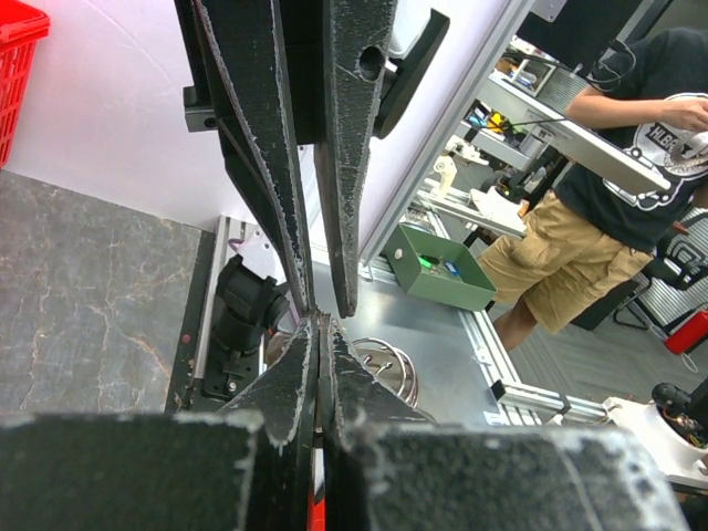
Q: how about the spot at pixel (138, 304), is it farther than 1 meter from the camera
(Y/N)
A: N
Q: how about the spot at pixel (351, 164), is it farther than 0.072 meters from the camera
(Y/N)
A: Y
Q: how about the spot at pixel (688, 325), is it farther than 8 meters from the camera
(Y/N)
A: N
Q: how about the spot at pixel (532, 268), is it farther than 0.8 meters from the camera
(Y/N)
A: Y
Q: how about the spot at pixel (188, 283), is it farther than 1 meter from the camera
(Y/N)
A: N
